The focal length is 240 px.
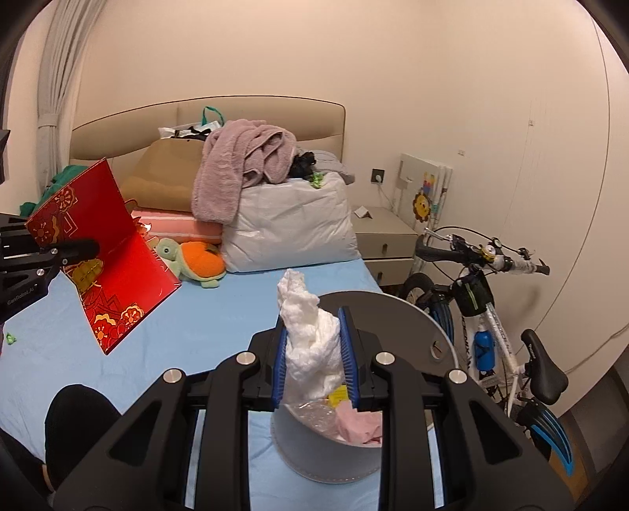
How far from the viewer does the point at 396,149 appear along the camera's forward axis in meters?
1.368

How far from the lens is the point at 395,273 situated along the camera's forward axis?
1382mm

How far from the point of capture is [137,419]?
0.044m

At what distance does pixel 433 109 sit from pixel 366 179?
2.105 feet

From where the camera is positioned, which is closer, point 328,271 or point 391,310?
point 391,310

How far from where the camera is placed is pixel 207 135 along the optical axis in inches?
34.08

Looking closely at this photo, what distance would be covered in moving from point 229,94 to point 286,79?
1.002 ft

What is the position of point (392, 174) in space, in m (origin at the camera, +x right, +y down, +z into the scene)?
(0.515, -0.510, 1.474)

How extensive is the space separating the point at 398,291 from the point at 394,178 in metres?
0.737

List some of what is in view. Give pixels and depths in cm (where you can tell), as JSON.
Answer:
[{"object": "bicycle", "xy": [480, 282], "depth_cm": 64.7}, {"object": "plush turtle", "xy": [197, 262], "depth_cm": 69.6}, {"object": "nightstand", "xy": [385, 235], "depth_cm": 125.9}, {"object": "small green scrap", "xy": [10, 337]}, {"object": "grey round bin", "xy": [325, 456]}, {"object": "crumpled white tissue", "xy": [301, 303], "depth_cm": 11.1}]

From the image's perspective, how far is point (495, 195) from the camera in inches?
32.85

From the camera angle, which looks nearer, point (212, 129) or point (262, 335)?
point (262, 335)

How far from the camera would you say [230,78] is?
964mm

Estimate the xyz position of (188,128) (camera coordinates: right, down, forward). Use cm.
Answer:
(-60.2, -59.9, 94.5)

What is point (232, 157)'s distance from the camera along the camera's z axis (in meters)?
0.710

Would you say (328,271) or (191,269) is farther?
(328,271)

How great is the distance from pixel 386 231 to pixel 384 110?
28.27 inches

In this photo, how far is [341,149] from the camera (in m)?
1.235
